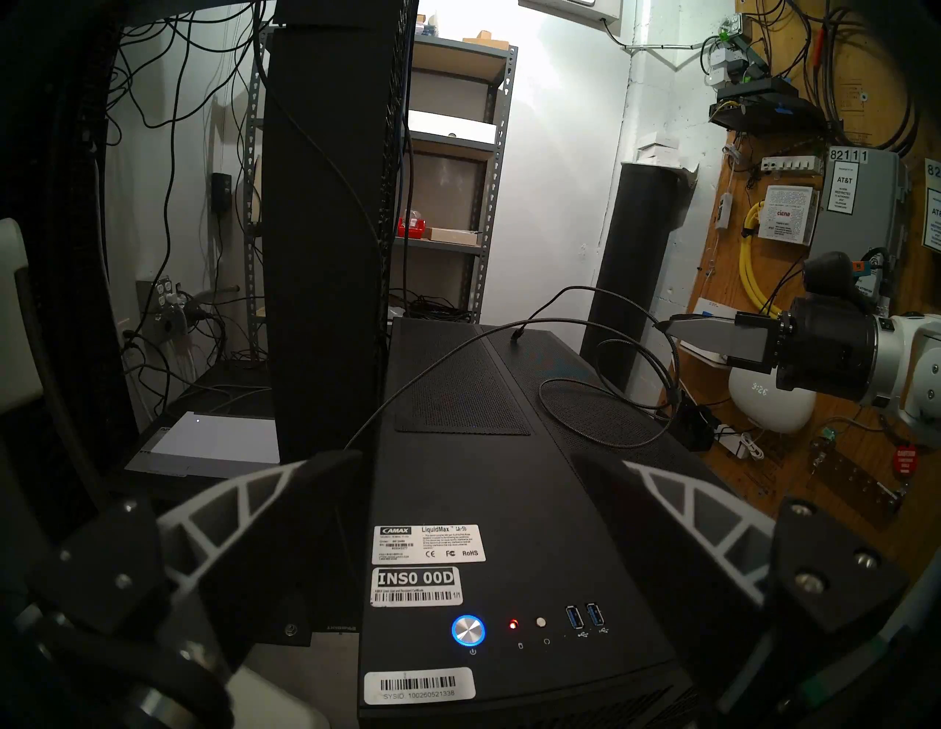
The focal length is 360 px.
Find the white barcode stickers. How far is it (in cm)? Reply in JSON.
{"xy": [428, 543], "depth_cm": 22.2}
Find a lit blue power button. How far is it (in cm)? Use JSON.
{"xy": [468, 631], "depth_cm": 17.2}
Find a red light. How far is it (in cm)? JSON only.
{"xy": [512, 624], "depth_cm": 17.8}
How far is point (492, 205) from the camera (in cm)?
139.3
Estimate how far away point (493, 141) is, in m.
1.28
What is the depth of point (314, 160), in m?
0.37
